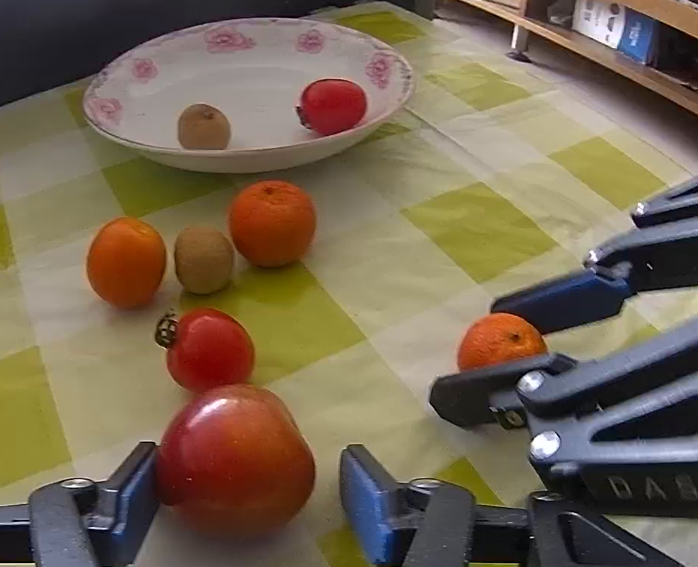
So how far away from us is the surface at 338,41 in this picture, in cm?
I'd estimate 34.5 centimetres.
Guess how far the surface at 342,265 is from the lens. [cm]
Close to 23.5 centimetres.
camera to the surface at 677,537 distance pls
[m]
Estimated at 0.150 metres.
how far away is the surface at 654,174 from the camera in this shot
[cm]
30.5 centimetres, roughly.
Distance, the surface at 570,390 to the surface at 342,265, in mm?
Close to 127 millimetres.
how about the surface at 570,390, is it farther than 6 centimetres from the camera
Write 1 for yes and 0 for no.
1
